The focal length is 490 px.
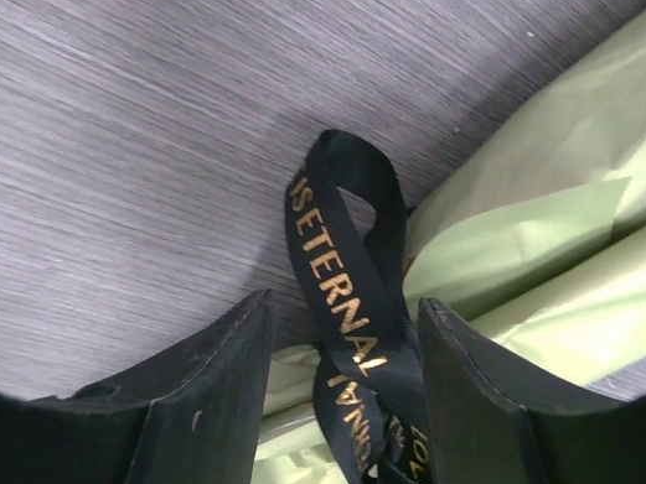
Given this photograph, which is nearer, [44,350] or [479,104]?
[44,350]

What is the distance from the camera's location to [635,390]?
1.047 ft

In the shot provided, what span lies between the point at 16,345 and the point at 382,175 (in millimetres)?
162

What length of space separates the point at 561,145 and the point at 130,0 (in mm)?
165

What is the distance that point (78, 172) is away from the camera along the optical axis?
188 mm

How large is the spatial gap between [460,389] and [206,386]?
0.147 ft

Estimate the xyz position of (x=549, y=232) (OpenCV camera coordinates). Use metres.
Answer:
(0.079, -0.003, 0.164)

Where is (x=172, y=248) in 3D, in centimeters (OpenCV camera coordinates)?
(-6.2, 0.3, 20.6)

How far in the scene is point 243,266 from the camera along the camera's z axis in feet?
0.710

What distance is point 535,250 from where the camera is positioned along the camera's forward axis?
17.0 centimetres

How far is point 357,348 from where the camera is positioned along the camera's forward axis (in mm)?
153

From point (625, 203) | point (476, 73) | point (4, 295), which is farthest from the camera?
point (476, 73)

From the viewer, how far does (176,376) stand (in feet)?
0.275

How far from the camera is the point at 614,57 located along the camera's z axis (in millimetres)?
188

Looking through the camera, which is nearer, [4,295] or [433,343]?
[433,343]

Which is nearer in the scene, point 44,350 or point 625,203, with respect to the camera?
point 625,203

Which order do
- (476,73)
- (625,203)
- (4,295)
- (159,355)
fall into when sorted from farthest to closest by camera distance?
(476,73) > (4,295) > (625,203) > (159,355)

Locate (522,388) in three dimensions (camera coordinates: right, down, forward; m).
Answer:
(0.032, 0.023, 0.074)

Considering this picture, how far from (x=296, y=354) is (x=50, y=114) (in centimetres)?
12.8

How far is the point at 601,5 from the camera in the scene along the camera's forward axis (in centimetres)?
23.1

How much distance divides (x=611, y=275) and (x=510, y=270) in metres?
0.034

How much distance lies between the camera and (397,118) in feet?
0.713
